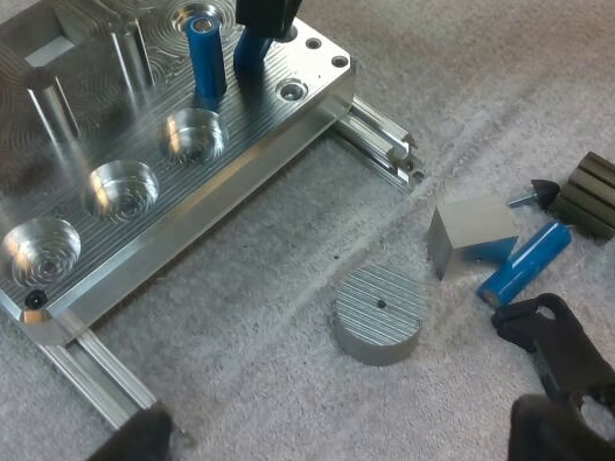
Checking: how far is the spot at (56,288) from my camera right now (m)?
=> 0.355 meters
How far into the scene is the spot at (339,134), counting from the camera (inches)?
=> 18.5 inches
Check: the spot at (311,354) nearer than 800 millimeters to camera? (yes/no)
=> yes
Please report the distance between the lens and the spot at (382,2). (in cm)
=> 54.7 centimeters
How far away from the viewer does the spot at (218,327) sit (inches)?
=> 16.0 inches
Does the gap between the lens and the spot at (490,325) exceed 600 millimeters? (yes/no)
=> no
